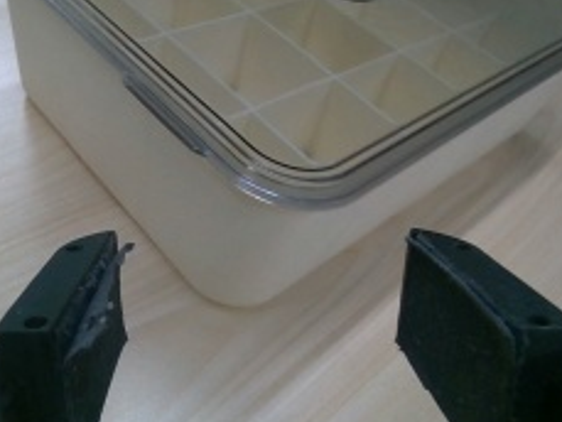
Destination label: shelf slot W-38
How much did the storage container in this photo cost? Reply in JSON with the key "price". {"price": "can't tell from the photo"}
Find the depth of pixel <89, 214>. about 23.4 centimeters
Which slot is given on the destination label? The label gives slot W-38.
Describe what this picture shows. A pale compartmented box with a transparent lid sits on a light wood-grain surface, with two dark gripper fingers in the foreground.
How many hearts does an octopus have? An octopus has three hearts.
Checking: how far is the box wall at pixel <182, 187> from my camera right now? about 18.8 centimeters
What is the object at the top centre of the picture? It is a cream-coloured box divided into compartments, with a clear lid.
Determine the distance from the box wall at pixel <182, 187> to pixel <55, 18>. about 8.9 centimeters
